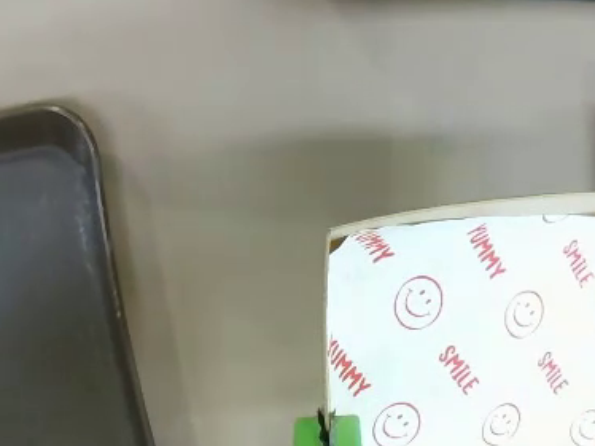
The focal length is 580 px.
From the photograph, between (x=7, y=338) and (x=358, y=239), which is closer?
(x=358, y=239)

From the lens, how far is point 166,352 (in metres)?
0.320

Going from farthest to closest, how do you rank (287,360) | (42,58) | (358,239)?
(287,360), (42,58), (358,239)

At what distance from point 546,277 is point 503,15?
18.4cm

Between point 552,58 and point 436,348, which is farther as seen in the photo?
point 552,58

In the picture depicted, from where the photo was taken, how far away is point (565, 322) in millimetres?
187

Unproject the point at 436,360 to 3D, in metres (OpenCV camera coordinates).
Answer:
(0.044, 0.044, 0.177)

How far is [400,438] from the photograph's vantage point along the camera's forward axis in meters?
0.176

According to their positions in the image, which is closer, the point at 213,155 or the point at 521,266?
the point at 521,266

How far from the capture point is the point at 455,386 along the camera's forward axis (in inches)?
7.08

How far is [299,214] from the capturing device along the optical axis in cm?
31.2

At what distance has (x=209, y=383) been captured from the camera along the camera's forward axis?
32.4 centimetres

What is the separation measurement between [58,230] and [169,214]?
6.3 cm

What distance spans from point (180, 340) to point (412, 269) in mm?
187

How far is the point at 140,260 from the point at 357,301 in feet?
0.580

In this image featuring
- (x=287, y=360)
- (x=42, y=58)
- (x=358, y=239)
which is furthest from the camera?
(x=287, y=360)

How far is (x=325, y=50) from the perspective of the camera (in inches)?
11.77

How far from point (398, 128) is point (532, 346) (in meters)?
0.157

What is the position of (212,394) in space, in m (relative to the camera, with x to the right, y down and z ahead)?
(-0.051, 0.099, 0.325)

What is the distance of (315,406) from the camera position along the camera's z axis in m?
0.331

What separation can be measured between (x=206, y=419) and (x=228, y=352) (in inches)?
1.81

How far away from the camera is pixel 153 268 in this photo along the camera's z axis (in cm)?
31.1

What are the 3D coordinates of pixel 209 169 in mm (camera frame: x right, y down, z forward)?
(-47, -29, 305)
